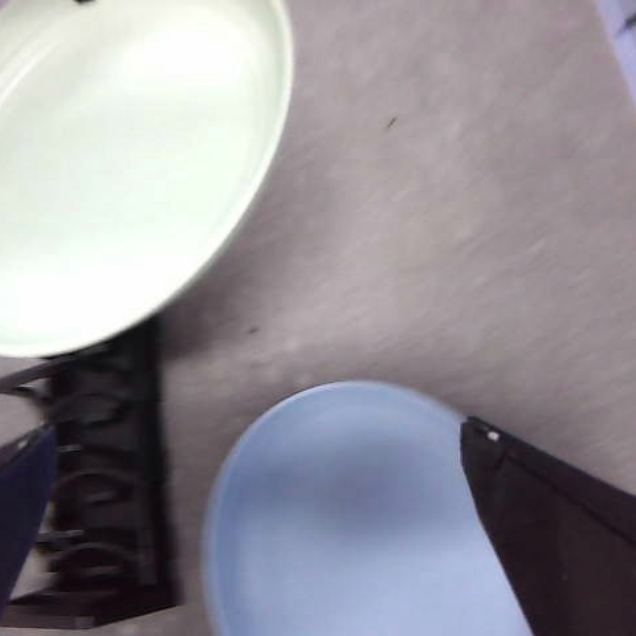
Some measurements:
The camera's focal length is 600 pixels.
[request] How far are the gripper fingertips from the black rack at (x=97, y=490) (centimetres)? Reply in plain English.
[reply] The straight-line distance between the gripper tips and the black rack at (x=97, y=490) is 33.9 centimetres.
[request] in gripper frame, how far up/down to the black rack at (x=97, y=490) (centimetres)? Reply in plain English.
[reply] The up/down offset of the black rack at (x=97, y=490) from the tool axis, in the gripper frame, is 19.7 centimetres down.
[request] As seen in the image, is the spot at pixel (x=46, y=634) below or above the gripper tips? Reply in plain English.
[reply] In the image, the spot at pixel (x=46, y=634) is below the gripper tips.
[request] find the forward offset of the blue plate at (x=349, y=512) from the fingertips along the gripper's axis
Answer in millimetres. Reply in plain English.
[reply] Depth-wise, along the approach, the blue plate at (x=349, y=512) lies in front of the fingers by 170 millimetres.
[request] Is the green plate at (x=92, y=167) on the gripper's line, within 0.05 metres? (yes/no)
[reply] No.
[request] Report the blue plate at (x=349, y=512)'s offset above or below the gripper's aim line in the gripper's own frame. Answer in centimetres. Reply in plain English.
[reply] The TCP, moving up or down in the gripper frame to center on the blue plate at (x=349, y=512), needs to go 15.3 centimetres down.
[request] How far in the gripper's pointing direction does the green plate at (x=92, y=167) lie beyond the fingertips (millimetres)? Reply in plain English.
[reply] Looking down the gripper's axis, the fingertips are behind the green plate at (x=92, y=167) by 223 millimetres.
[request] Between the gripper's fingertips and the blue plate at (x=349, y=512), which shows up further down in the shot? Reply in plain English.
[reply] The blue plate at (x=349, y=512) is further down in the shot.
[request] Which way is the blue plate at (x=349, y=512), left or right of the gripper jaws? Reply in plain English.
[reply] For alignment with the blue plate at (x=349, y=512), the direction of travel is right.
